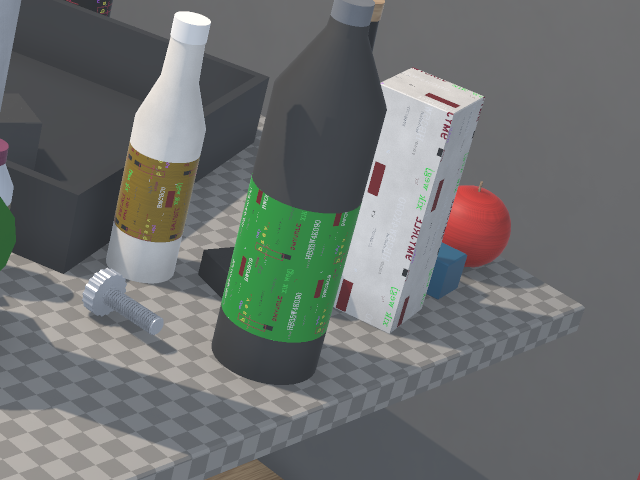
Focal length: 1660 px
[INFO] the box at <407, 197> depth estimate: 139 cm
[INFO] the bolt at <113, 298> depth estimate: 133 cm
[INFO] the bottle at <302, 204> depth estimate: 125 cm
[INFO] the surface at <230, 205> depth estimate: 159 cm
